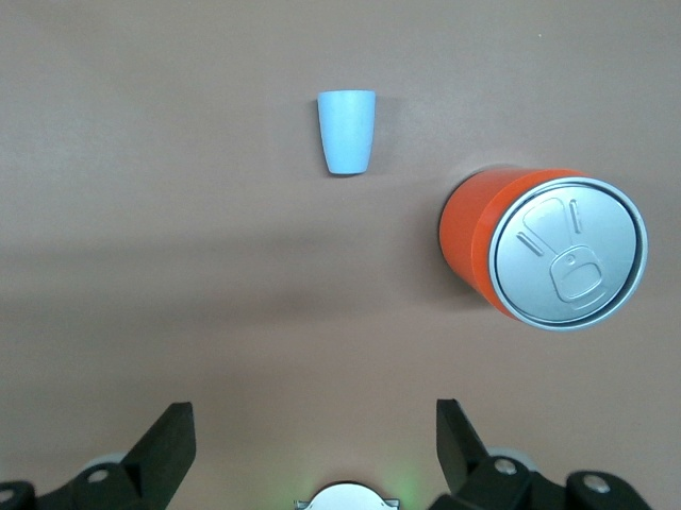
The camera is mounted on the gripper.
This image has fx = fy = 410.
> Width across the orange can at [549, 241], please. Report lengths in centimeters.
Close to 23.6 centimeters.
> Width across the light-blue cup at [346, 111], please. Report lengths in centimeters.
Close to 6.8 centimeters.
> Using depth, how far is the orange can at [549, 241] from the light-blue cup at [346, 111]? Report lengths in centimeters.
Close to 28.7 centimeters.
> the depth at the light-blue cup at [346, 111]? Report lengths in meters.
About 0.522 meters.
